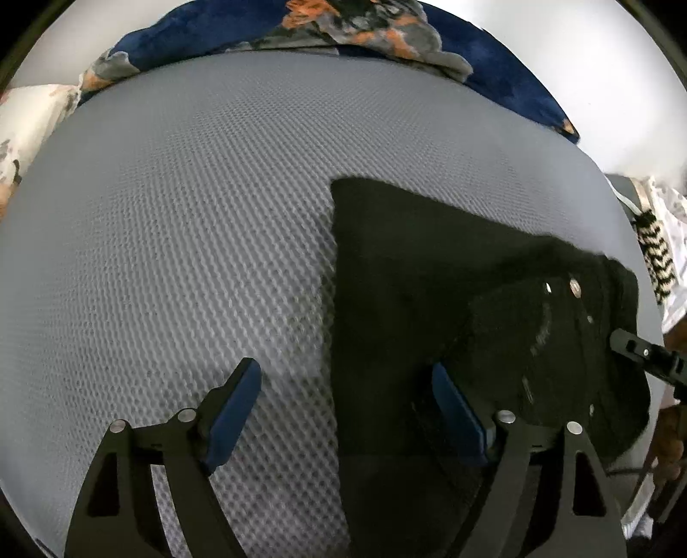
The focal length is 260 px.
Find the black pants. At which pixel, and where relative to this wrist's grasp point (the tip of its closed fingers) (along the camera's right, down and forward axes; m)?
[411, 274], offset (0.038, -0.043, 0.012)

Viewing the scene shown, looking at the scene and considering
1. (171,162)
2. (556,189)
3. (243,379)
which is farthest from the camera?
(556,189)

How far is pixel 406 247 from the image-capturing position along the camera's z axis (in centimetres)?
14.6

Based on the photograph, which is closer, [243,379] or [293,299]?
[243,379]

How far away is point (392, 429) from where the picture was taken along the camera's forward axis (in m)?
0.12

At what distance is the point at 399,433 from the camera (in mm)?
114

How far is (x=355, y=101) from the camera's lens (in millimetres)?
221

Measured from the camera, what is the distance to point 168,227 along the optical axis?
0.465 ft

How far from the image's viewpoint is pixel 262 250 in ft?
0.48

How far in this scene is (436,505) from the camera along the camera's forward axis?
97mm

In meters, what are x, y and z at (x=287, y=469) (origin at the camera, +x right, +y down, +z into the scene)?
(-0.028, 0.090, 0.108)

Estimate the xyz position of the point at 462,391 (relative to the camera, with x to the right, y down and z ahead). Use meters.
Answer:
(0.044, 0.037, 0.085)

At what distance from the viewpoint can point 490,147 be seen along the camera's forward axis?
0.784 feet

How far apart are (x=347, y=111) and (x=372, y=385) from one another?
234 millimetres

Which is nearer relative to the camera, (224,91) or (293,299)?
(293,299)

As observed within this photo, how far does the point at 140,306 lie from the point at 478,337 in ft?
0.64

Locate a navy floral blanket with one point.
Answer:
[378,30]

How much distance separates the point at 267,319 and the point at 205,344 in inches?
1.44

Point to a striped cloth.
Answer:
(657, 257)

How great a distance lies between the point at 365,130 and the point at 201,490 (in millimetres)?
256
